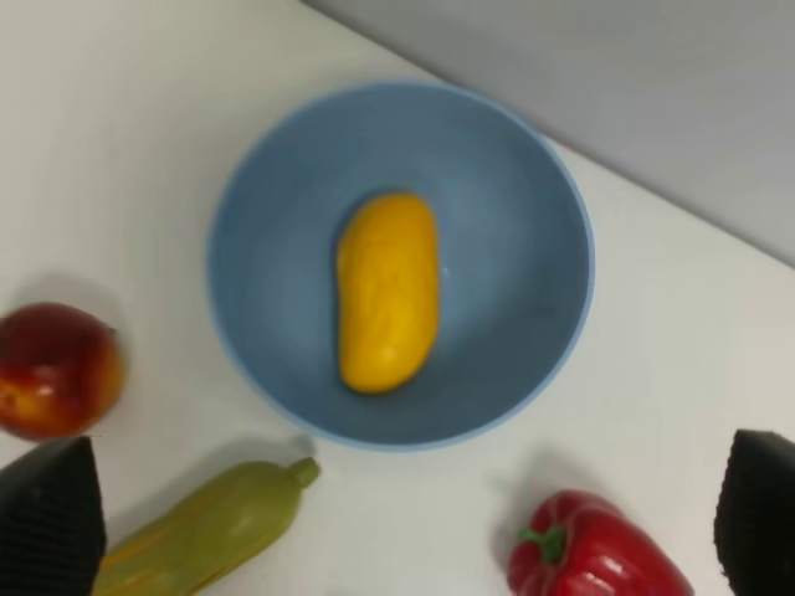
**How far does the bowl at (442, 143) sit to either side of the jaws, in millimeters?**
right: 24 mm

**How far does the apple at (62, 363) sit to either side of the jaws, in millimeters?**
left: 173 mm

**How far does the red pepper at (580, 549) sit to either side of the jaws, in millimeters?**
right: 83 mm

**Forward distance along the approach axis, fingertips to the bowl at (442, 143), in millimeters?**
about 326 mm

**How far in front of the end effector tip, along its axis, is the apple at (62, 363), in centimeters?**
about 24.6 cm

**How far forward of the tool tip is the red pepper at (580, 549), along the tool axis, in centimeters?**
about 18.2 cm

